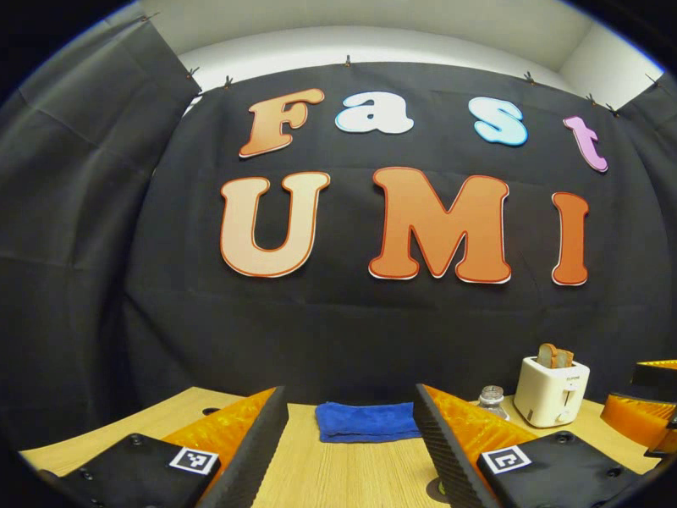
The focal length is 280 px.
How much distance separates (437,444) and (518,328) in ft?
2.084

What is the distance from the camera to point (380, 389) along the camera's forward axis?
60.2 cm

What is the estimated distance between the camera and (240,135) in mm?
802

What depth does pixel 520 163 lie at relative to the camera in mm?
629

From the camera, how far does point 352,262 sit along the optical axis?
671mm

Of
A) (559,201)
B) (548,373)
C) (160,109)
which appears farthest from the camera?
(160,109)

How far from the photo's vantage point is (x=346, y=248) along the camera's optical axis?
681mm

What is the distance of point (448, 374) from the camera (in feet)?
1.887

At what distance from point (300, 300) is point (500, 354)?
540 millimetres

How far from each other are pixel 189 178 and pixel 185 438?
0.902 m

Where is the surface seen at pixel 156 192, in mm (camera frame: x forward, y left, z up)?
(753, 622, 251)

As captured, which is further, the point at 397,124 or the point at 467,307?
the point at 397,124

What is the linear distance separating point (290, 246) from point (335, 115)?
504mm

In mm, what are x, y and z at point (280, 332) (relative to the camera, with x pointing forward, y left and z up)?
(666, 153, -229)

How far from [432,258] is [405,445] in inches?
19.40

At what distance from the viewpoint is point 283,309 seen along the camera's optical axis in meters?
0.676

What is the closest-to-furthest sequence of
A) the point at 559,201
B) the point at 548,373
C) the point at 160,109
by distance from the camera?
the point at 548,373, the point at 559,201, the point at 160,109

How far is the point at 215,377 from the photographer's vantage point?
26.25 inches

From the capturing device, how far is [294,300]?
2.218ft

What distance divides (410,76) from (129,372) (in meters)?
1.555

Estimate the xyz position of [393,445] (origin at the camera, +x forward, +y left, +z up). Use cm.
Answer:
(41.2, -10.8, -44.0)

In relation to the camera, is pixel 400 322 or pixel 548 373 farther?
pixel 400 322

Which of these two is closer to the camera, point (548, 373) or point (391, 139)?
point (548, 373)
